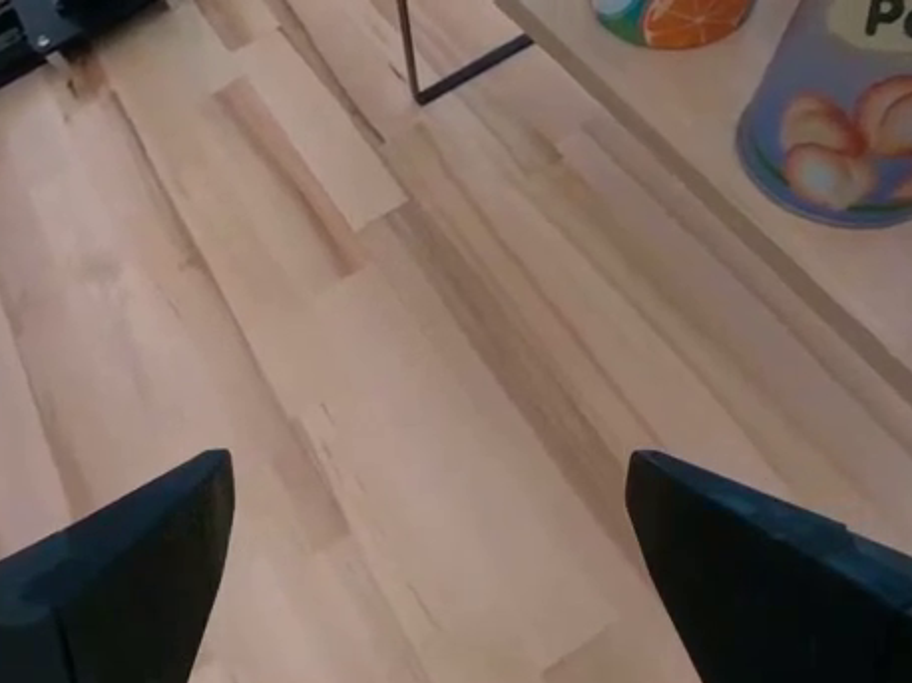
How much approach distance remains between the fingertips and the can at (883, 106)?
8.3cm
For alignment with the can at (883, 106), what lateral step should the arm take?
right 11.9cm
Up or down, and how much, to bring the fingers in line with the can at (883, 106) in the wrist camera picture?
up 6.0cm
